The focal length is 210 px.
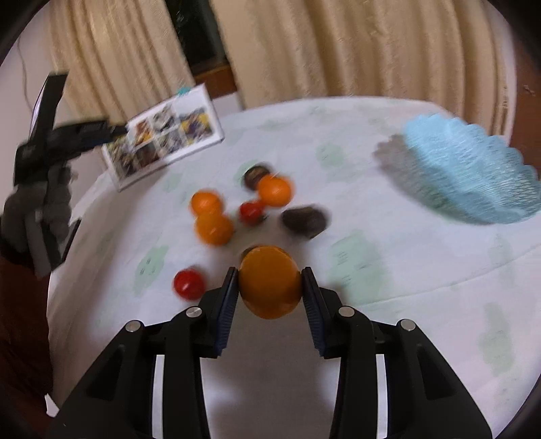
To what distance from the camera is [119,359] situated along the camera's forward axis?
0.05m

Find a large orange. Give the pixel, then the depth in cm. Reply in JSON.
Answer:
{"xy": [269, 284], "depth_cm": 10.7}

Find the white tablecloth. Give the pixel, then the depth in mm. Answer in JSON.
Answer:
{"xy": [422, 270], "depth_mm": 132}

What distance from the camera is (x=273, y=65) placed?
1.807 ft

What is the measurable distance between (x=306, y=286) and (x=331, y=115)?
1.327 ft

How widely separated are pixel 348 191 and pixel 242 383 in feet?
0.69

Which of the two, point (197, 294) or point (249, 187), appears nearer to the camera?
point (197, 294)

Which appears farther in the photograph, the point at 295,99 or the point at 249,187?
the point at 295,99

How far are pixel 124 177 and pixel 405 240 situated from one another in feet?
1.80

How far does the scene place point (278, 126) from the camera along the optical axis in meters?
0.41

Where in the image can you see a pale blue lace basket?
[473, 182]

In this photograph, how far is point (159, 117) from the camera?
1.235 feet

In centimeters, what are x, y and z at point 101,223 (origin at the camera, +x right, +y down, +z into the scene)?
(-35.1, 0.4, 33.3)

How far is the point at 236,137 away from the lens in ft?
1.37

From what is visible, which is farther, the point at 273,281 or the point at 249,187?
the point at 249,187

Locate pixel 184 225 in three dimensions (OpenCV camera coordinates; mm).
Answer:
(-106, 5, 247)

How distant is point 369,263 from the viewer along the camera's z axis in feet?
0.50

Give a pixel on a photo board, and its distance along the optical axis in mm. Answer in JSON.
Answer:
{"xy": [166, 138], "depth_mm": 401}

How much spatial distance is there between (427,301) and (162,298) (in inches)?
9.17

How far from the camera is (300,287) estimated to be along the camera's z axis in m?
0.11

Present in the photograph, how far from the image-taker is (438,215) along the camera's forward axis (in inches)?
6.31
